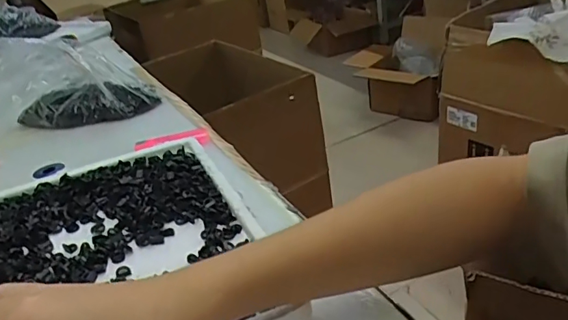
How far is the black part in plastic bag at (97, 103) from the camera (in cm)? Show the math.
Edge pixels: (16, 121), (160, 98)
True span ≈ 18.8 cm
Span in pixels = √((160 − 16)² + (121 − 98)²) = 146 px
Focal length ≈ 500 px
Depth = focal length × true span ÷ span in pixels = 500 × 18.8 ÷ 146 = 64.4 cm
